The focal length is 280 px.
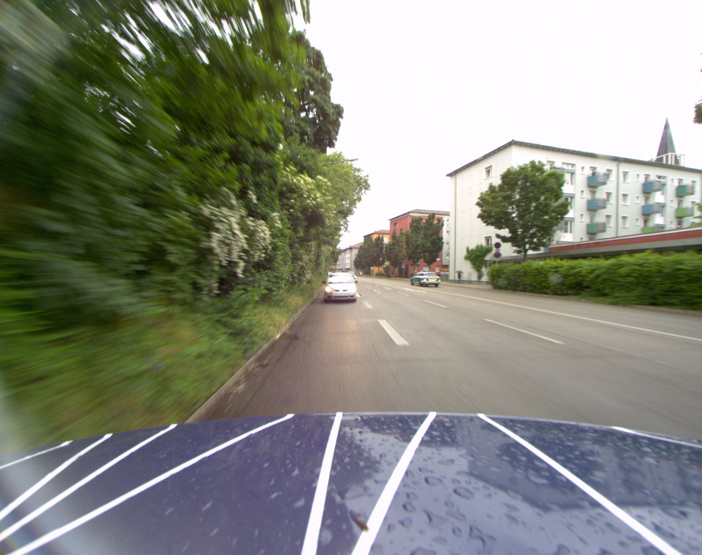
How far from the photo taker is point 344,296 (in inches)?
543

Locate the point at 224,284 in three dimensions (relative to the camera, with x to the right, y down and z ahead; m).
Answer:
(-3.07, 0.16, 6.54)

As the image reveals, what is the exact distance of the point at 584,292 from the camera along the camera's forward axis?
16.9m

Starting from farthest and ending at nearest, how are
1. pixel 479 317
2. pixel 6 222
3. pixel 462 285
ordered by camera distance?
pixel 462 285 > pixel 479 317 > pixel 6 222

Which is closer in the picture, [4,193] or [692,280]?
[4,193]

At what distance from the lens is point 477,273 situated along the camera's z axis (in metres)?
34.9

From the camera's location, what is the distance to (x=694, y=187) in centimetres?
3944

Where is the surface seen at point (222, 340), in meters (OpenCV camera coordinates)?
(-2.29, 1.12, 4.80)

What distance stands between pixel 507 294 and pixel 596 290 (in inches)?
203

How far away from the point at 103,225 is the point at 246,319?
156 inches

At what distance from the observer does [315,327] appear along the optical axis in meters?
8.51

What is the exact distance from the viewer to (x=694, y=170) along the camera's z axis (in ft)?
128

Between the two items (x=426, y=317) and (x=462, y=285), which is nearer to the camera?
(x=426, y=317)

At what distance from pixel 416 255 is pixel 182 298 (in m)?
47.5

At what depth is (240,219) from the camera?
5717mm

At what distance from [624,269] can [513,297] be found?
5.02 meters

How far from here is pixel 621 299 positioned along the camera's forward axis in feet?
45.8

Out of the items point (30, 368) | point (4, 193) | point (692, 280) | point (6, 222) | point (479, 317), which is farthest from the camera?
point (692, 280)

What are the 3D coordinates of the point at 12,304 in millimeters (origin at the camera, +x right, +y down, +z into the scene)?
(-2478, 200, 1917)

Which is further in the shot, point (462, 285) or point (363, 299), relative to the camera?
point (462, 285)

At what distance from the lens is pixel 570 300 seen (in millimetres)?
16650

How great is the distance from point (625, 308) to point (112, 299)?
1843 centimetres

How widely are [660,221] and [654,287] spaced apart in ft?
122
